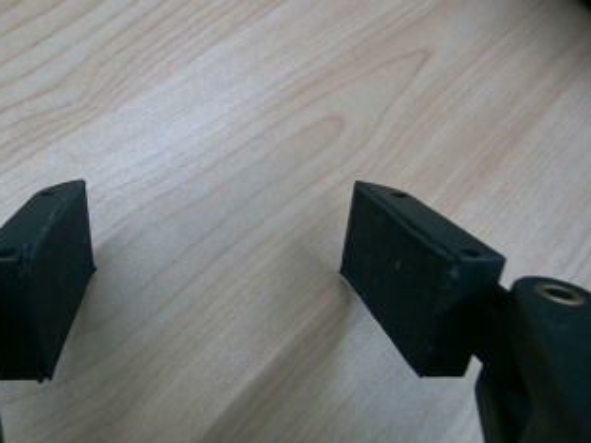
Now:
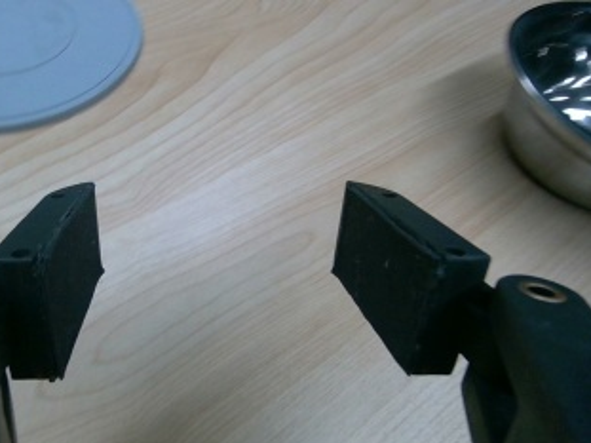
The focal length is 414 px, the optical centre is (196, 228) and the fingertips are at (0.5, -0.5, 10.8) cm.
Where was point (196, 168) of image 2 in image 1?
[166, 47]
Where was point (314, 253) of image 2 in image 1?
[348, 145]
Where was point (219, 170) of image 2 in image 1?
[198, 47]
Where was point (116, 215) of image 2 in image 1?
[59, 122]
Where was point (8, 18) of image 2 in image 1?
out of view
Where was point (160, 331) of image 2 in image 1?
[147, 279]
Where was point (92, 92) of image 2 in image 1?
out of view
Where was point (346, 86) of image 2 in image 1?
out of view
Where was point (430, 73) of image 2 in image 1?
out of view
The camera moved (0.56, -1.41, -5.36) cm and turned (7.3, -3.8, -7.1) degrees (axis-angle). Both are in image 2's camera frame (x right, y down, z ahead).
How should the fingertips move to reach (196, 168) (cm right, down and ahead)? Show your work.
Same point in image 1: (166, 47)
Lens distortion: small
Without the rotation = (166, 47) rotated by (-7.3, 3.8, 7.1) degrees = (213, 106)
Shift in y = 106 - 168 = -62 px
Pixels from centre = 106 - 228 = -122 px
Depth = (focal length * move down - pixels from centre * move ahead) / shift = (414 * (-1.41) - (-122) * (-5.36)) / (-62) = (-583.74 - 653.92) / (-62) = -1237.66 / (-62) = 20.0 cm
Right of the camera = (x - centre x) * depth / focal length = (196 - 196) * 20.0 / 414 = 0.0 cm
Down from the camera = (y - centre y) * depth / focal length = (168 - 228) * 20.0 / 414 = -2.9 cm
From the fingertips = (right, down, depth) - fingertips = (0.0, -2.9, 20.0) - (0.5, -0.5, 10.8) = (-0.5, -2.4, 9.2) cm
Between the fingers? no
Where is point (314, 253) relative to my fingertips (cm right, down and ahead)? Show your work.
Same point in image 1: (348, 145)
Lens distortion: small
Without the rotation = (348, 145) rotated by (-7.3, 3.8, 7.1) degrees = (384, 218)
Shift in x = 384 - 314 = 70 px
Pixels from centre = 384 - 196 = 188 px
Depth = (focal length * move right - pixels from centre * move ahead) / shift = (414 * 0.56 - 188 * (-5.36)) / 70 = (231.84 - (-1007.68)) / 70 = 1239.52 / 70 = 17.7 cm
Right of the camera = (x - centre x) * depth / focal length = (314 - 196) * 17.7 / 414 = 5.0 cm
Down from the camera = (y - centre y) * depth / focal length = (253 - 228) * 17.7 / 414 = 1.1 cm
From the fingertips = (right, down, depth) - fingertips = (5.0, 1.1, 17.7) - (0.5, -0.5, 10.8) = (4.5, 1.6, 6.9) cm
Between the fingers? no
